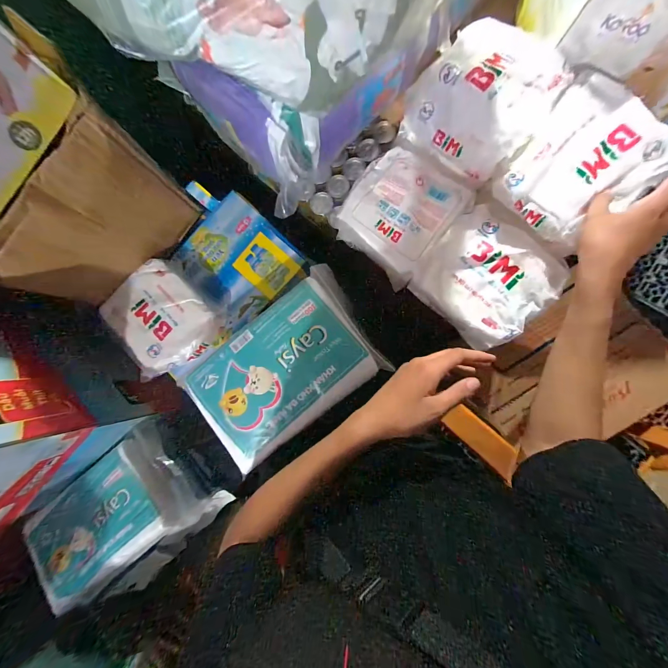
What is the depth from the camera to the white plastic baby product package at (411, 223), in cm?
52.2
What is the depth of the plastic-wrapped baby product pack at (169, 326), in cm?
60.0
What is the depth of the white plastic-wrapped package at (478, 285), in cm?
48.9
